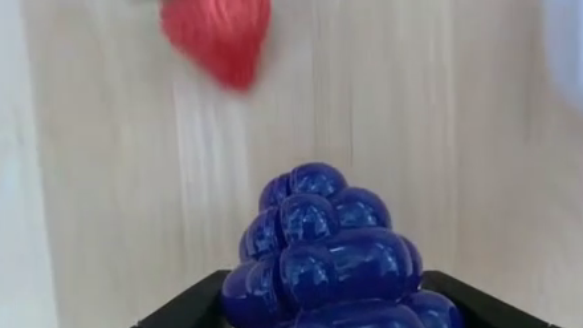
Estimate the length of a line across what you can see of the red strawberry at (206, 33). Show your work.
Actual size ~ 2.8 cm
Endpoints: (164, 33), (265, 33)
Size in the image = 265 - 164 = 101 px
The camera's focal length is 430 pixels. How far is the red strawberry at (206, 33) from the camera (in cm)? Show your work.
Depth = focal length * actual size / size in the image = 430 * 2.8 / 101 = 11.9 cm
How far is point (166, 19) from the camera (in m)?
0.118
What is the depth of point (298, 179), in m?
0.099
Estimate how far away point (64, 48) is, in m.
0.140
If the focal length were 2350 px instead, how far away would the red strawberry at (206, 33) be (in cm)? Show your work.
Depth = focal length * actual size / size in the image = 2350 * 2.8 / 101 = 65.1 cm
